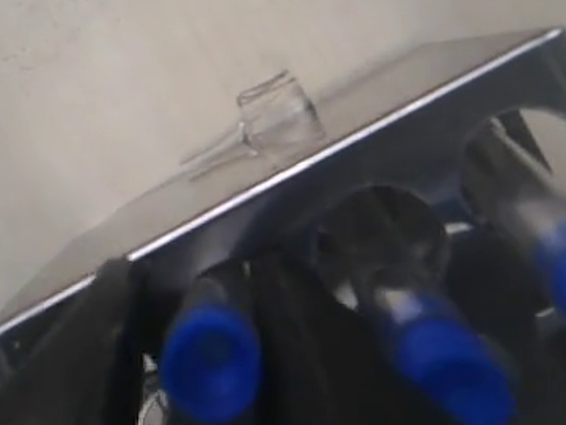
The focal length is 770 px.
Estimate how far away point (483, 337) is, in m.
0.126
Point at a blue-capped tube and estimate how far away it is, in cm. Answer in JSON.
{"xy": [213, 362], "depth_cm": 9.7}
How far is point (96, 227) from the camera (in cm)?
21.1
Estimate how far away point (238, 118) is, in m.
0.211
